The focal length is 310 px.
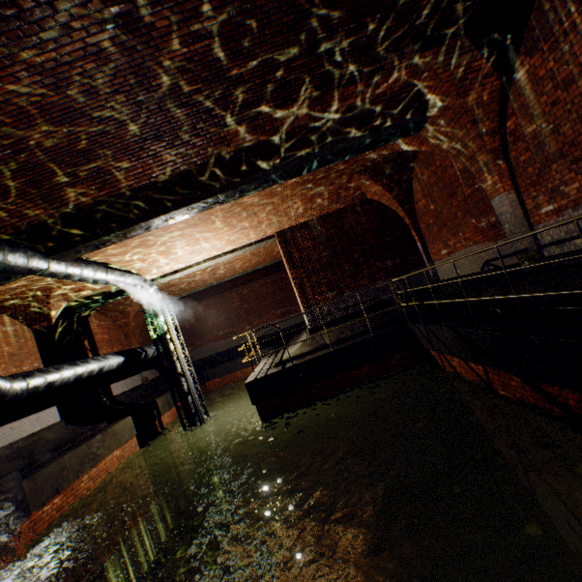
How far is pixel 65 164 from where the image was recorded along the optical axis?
16.0 ft

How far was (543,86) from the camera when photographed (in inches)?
204

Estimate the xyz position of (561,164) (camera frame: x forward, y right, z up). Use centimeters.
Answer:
(533, 467, 217)

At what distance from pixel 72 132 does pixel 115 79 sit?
3.71ft

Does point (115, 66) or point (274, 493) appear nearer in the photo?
point (115, 66)

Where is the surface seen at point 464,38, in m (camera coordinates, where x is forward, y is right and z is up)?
(5.16, 2.87, 4.16)

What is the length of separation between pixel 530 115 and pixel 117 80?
6.67 metres

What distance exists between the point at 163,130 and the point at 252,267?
11.7 metres

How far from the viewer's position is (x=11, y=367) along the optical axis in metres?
9.82

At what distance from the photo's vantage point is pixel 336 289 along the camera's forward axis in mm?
11326

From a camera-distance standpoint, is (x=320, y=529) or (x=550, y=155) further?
(x=320, y=529)

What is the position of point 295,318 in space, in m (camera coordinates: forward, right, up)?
(21.26, 0.31, -1.93)

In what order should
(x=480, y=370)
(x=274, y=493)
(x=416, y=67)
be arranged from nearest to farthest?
(x=416, y=67) → (x=480, y=370) → (x=274, y=493)

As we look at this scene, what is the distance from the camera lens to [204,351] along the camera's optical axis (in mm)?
21278

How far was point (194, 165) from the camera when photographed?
5.87 metres

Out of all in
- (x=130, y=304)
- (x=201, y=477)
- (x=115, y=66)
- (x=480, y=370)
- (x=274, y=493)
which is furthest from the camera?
(x=130, y=304)

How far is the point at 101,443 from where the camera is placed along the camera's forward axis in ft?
30.0

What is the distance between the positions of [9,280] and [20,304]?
3.84 m

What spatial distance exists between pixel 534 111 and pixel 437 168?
341 centimetres

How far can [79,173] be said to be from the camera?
516cm

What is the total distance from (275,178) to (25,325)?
34.4ft

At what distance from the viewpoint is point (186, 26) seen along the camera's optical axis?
343 cm

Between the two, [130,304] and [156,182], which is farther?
[130,304]
